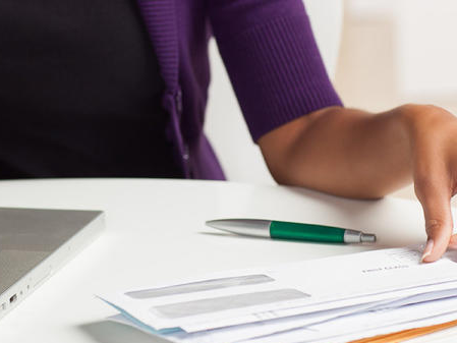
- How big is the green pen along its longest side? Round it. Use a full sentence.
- The physical length of the green pen comes to roughly 13 cm.
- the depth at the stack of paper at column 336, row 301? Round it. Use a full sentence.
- From the viewpoint of this photo, the stack of paper at column 336, row 301 is 85 cm away.
